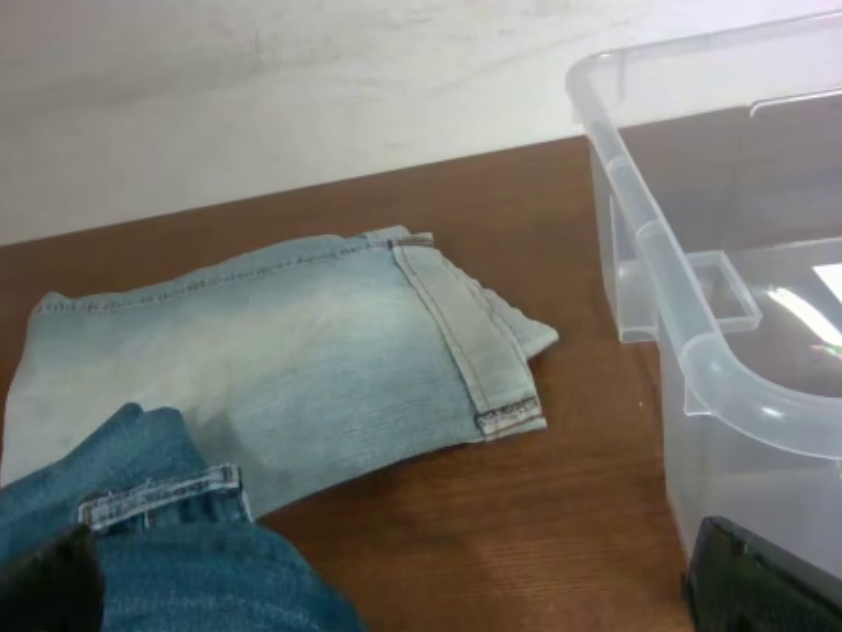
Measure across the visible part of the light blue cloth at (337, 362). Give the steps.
Actual size ≈ 31.3 cm
Edges: (4, 438), (529, 320)
Apparent size = √((529 − 4)² + (438 − 320)²) = 538 px
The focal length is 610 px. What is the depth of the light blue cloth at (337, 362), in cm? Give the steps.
Depth = focal length × actual size / apparent size = 610 × 31.3 / 538 = 35.5 cm
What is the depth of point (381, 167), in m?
0.616
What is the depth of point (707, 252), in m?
0.383
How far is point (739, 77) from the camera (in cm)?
31.2
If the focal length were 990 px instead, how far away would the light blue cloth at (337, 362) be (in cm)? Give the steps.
Depth = focal length × actual size / apparent size = 990 × 31.3 / 538 = 57.6 cm
